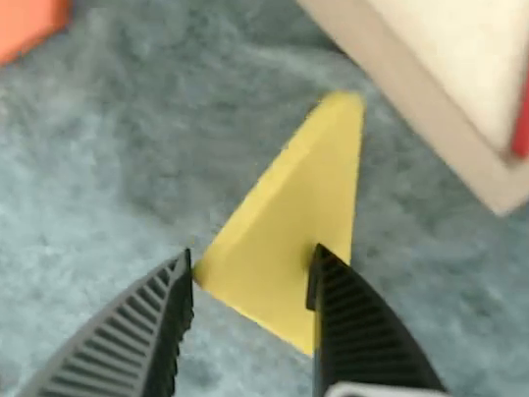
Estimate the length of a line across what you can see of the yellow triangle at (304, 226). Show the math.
Actual span ≈ 5.5 cm
Endpoints: (249, 317), (360, 136)
Apparent span = sqrt((360 - 249)^2 + (317 - 136)^2) = 212 px
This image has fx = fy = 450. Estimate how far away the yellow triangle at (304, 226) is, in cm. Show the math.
Distance from the camera = focal length * actual span / apparent span = 450 * 5.5 / 212 = 11.7 cm
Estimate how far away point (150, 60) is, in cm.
11.4
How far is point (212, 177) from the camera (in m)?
0.126
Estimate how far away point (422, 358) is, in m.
0.084
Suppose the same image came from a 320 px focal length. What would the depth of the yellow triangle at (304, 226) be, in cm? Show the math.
Distance from the camera = focal length * actual span / apparent span = 320 * 5.5 / 212 = 8.3 cm
